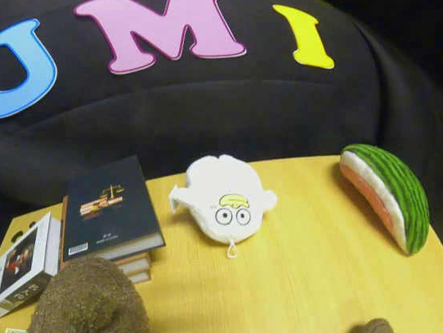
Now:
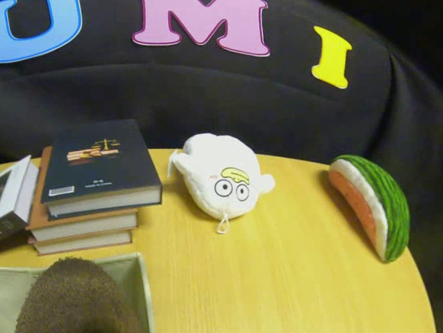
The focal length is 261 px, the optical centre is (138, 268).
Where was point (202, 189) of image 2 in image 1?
[205, 221]
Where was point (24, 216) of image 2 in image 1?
[53, 272]
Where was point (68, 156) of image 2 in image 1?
[81, 210]
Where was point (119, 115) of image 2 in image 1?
[124, 150]
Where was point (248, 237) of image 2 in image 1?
[258, 256]
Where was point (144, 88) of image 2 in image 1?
[138, 119]
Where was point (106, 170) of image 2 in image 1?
[113, 223]
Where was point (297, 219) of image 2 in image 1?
[309, 227]
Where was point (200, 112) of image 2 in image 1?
[201, 129]
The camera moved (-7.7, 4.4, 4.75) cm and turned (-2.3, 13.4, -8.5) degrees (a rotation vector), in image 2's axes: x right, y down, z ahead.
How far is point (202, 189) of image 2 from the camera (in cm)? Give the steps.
In image 1: (205, 221)
Lens distortion: too large to triangulate
Depth ≈ 39.5 cm
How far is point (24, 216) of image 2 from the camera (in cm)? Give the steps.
In image 1: (53, 272)
Lens distortion: too large to triangulate
Depth ≈ 33.8 cm
